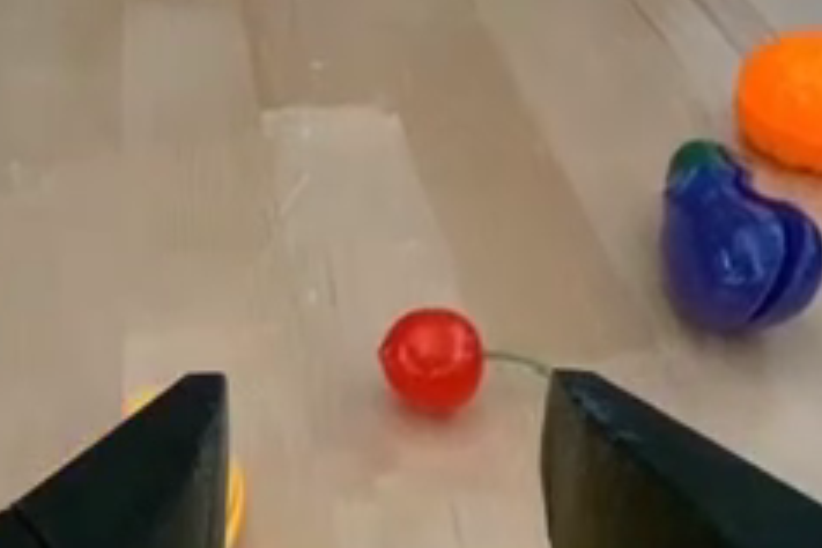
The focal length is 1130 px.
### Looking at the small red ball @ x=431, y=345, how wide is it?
24 mm

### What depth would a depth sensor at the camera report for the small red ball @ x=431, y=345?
266 mm

